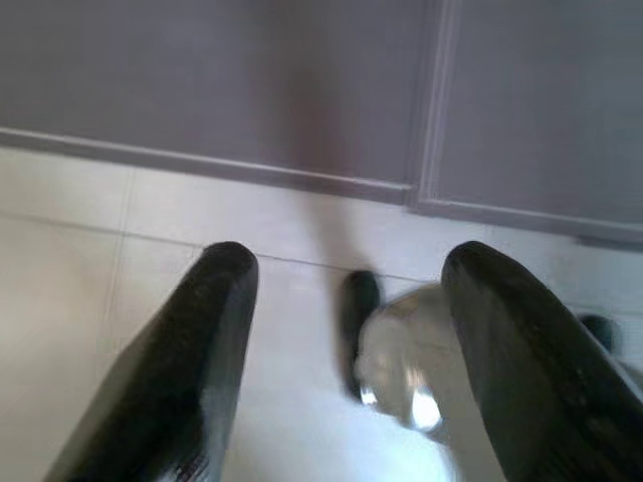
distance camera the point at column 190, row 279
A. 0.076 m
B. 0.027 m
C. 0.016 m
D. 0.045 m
A
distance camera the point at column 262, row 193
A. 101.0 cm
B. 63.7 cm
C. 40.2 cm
B
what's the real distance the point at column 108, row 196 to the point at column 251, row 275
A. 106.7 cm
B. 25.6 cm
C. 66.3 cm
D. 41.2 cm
C
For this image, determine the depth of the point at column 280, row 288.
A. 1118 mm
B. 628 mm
B
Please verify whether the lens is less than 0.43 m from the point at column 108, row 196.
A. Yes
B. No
B
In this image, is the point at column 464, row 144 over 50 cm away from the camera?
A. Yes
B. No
A
